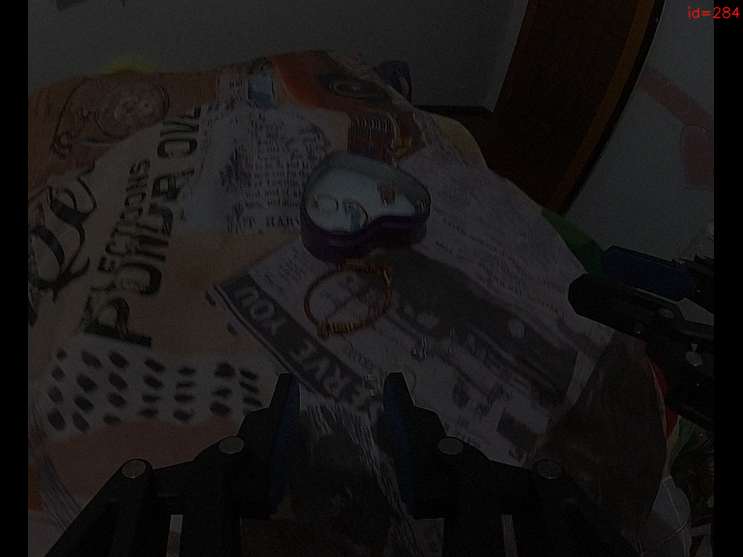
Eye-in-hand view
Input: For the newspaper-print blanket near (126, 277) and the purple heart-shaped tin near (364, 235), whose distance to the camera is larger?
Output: the purple heart-shaped tin
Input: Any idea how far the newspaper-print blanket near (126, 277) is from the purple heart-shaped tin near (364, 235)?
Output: ~0.159 m
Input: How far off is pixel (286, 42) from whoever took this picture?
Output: ~1.107 m
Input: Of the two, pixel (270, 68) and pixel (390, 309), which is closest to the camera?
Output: pixel (390, 309)
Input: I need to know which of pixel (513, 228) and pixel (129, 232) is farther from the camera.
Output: pixel (513, 228)
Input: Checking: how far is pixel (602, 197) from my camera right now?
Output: ~0.988 m
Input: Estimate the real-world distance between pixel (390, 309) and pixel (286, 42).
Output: ~1.402 m
